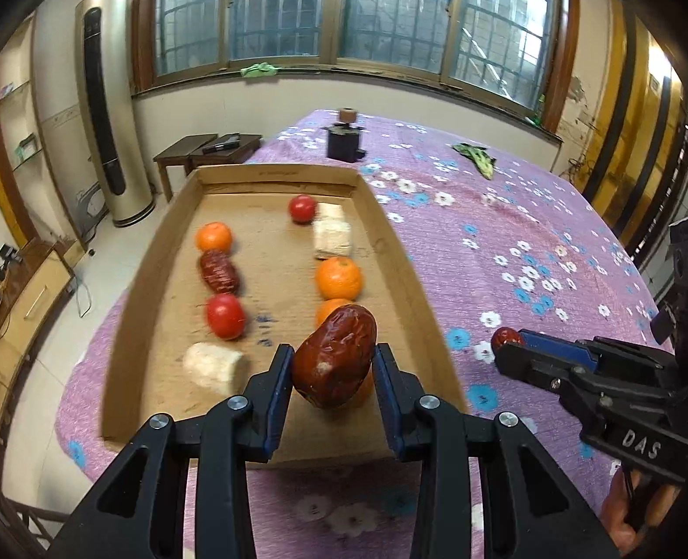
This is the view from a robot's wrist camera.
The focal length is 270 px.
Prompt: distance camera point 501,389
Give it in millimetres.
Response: Roughly 175 mm.

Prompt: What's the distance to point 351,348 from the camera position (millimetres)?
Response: Roughly 106 mm.

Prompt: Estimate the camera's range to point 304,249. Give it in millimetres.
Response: Roughly 250 mm.

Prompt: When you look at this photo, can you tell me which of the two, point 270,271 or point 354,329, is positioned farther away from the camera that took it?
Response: Point 270,271.

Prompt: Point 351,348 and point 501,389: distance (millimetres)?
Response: Roughly 152 mm.

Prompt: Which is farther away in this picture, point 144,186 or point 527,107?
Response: Point 144,186.

